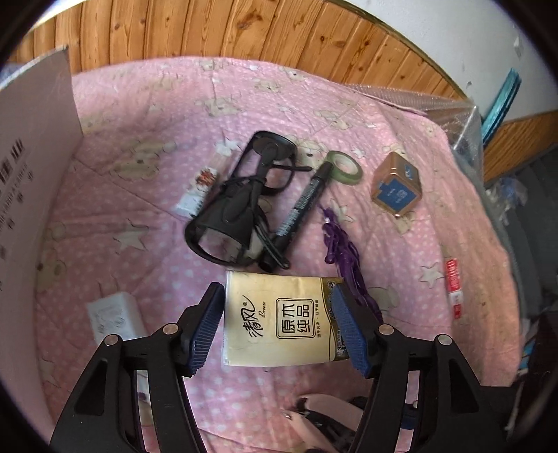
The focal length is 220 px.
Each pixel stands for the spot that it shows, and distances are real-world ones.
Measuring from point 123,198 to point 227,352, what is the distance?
0.140m

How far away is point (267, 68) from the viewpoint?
358 millimetres

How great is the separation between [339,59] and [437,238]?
18.78 inches

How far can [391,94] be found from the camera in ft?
1.550

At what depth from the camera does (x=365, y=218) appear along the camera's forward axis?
203 millimetres

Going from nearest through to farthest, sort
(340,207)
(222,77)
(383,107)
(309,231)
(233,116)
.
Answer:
1. (309,231)
2. (340,207)
3. (233,116)
4. (222,77)
5. (383,107)

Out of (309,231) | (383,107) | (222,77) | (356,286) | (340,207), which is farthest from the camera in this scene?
(383,107)

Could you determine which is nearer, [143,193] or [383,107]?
[143,193]

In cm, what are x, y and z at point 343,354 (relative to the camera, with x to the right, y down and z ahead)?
(3.8, 6.9, 10.3)

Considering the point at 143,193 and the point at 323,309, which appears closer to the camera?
the point at 323,309

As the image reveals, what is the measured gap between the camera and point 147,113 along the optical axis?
199mm

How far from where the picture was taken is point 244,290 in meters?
0.109

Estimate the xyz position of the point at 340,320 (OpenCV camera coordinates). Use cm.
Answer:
(3.2, 4.4, 9.6)

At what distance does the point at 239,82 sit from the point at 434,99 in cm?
64.4

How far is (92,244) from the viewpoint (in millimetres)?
115

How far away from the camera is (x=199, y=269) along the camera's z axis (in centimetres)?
13.3

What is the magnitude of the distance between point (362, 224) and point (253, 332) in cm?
14.8

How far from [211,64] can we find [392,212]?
41.4 centimetres

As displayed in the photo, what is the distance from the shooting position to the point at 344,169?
0.755 feet

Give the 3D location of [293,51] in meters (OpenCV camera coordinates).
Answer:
(0.040, -0.413, 0.368)

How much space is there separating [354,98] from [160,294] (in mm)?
524

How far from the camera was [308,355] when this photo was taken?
100mm

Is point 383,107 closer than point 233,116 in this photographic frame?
No
